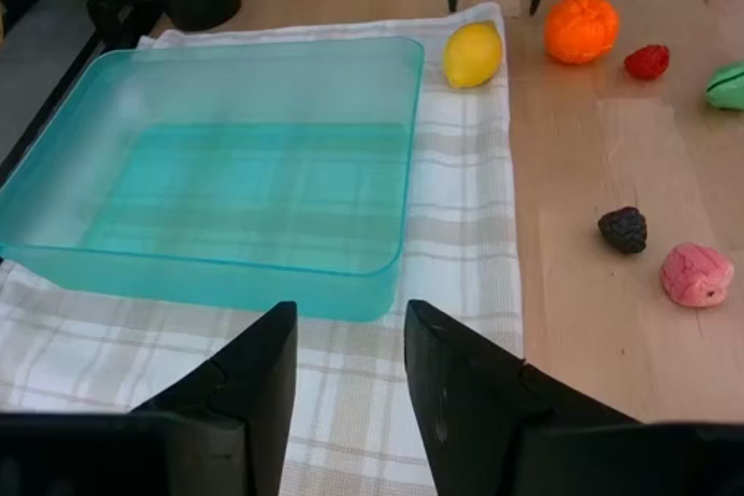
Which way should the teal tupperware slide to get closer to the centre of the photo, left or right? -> right
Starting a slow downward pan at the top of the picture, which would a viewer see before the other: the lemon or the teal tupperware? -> the lemon
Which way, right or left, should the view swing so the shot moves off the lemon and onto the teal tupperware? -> left
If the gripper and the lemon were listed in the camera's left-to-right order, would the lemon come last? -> yes
